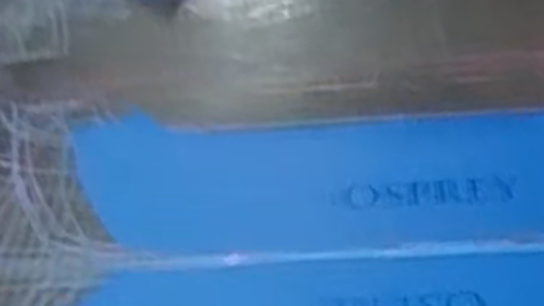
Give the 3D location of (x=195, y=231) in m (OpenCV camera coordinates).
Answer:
(-0.052, 0.053, 0.730)

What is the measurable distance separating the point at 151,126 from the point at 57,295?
16.0cm

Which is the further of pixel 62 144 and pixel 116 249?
pixel 62 144

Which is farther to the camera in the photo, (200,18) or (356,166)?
(200,18)

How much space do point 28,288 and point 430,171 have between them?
0.283 meters

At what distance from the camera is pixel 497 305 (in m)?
0.668

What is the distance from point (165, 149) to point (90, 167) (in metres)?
0.055

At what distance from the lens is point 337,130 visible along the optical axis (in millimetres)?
786

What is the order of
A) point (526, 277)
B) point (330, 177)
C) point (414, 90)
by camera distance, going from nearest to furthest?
point (526, 277), point (330, 177), point (414, 90)

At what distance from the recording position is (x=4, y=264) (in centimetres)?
72.8

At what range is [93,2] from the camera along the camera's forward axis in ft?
3.033

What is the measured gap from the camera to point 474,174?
0.740 metres

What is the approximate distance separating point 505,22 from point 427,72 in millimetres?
102

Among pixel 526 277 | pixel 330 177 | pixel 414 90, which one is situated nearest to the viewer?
pixel 526 277

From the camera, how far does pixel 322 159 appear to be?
0.765 m

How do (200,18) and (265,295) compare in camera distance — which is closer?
(265,295)

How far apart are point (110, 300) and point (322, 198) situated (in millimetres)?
159

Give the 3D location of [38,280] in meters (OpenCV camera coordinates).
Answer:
(-0.154, 0.084, 0.714)

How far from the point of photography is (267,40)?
2.862 ft

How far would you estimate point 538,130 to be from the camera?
0.751 meters

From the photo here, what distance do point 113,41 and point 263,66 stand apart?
13.1 cm

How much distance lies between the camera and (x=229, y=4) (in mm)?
910

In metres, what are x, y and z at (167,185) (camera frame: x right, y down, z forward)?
(-0.073, 0.023, 0.756)
